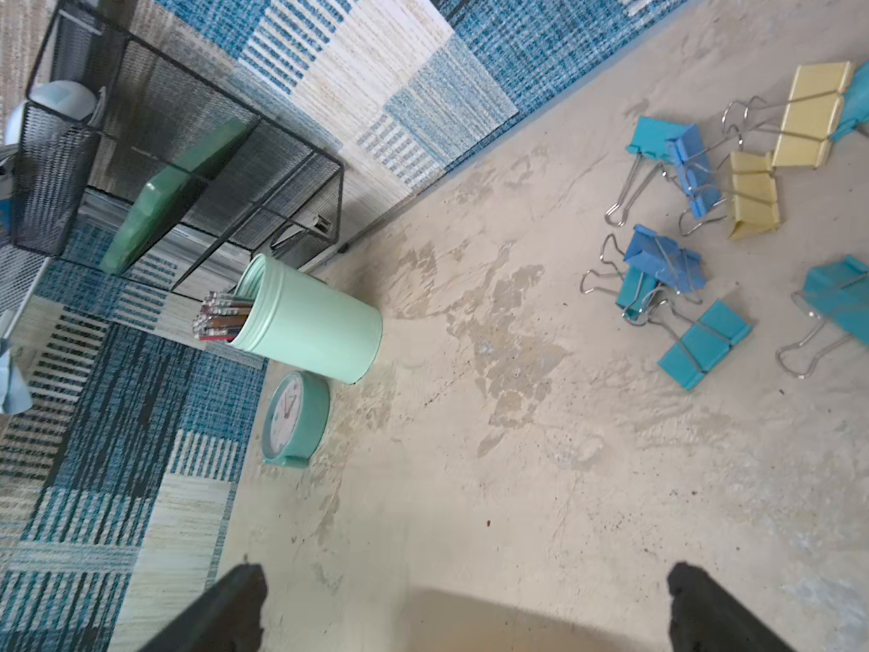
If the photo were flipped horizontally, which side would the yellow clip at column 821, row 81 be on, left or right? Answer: left
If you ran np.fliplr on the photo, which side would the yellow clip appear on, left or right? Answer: left
